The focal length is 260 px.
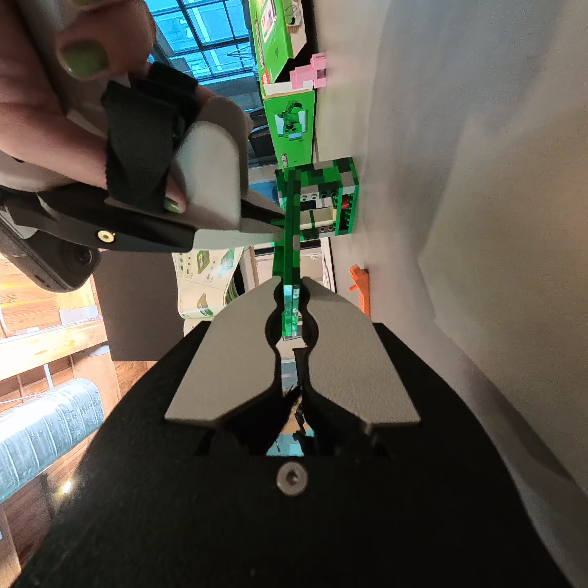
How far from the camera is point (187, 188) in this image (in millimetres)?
122

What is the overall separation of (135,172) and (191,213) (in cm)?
3.0

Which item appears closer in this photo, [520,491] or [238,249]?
[520,491]

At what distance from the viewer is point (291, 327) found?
131 millimetres

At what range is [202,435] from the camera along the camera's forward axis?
0.060 metres

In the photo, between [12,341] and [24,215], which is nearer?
[24,215]

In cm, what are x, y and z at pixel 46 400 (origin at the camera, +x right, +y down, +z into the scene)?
(-175.7, 74.9, 179.1)

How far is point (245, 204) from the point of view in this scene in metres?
0.159

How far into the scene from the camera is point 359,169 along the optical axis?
20.2cm

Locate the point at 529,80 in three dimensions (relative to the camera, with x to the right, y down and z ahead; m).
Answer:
(0.050, -0.046, 0.058)

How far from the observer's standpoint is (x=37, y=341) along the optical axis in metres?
1.963

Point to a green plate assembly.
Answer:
(289, 256)

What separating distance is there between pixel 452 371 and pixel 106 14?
178 mm

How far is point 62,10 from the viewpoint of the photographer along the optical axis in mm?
85

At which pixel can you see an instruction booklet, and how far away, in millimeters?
[208, 283], 500 millimeters

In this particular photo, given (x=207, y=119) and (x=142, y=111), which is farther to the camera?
(x=207, y=119)

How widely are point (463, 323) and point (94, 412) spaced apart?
276.7 centimetres

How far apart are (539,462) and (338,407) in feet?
0.175

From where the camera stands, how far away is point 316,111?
1.326 feet
